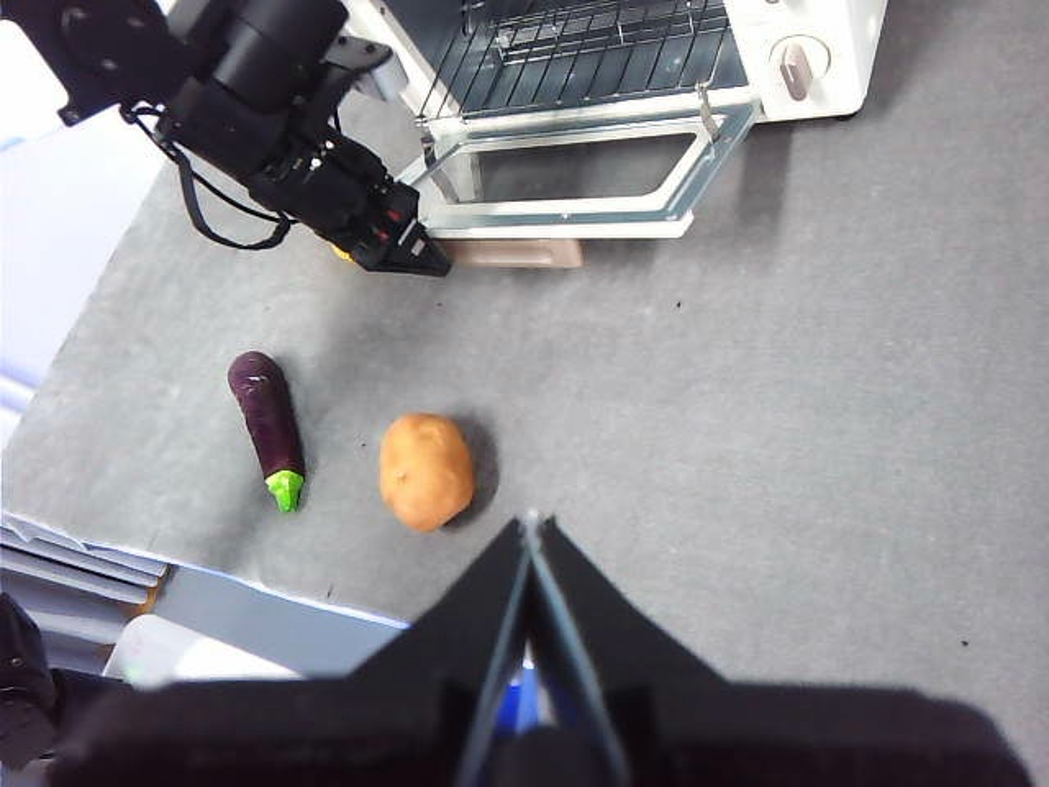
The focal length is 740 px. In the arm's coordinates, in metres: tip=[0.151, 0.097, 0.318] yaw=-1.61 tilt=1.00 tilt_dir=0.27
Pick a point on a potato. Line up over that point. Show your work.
Potato: pixel (428, 471)
Spot straight below the gripper: (793, 743)
Offset right in the picture ~ -0.200 m
Offset up in the picture ~ 0.166 m
Picture right, in the arm's axes = (cos(yaw), sin(yaw)) = (cos(-1.61), sin(-1.61)) = (-0.039, -0.999)
Picture up, in the arm's axes = (-sin(yaw), cos(yaw)) = (0.999, -0.039)
Move = offset right * picture right + offset up * picture up = -0.200 * (-0.039, -0.999) + 0.166 * (0.999, -0.039) = (0.174, 0.193) m
Target = tip + move = (0.151, 0.097) + (0.174, 0.193) = (0.325, 0.290) m
Distance to move = sqrt(0.174**2 + 0.193**2) = 0.260 m
Lined up before the move (within 0.02 m)? 0.260 >= 0.02, so no
